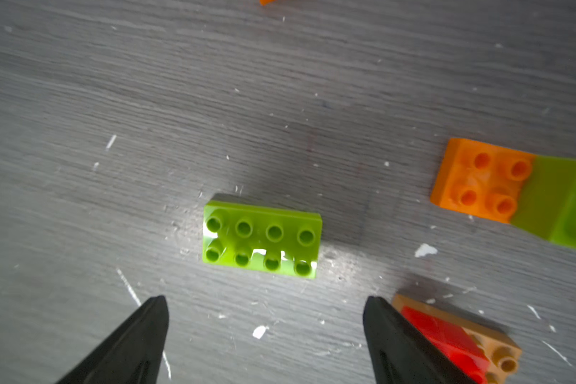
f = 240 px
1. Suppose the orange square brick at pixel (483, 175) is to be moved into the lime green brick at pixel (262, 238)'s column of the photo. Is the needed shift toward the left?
yes
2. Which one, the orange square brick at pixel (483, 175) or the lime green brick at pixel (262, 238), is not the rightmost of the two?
the lime green brick
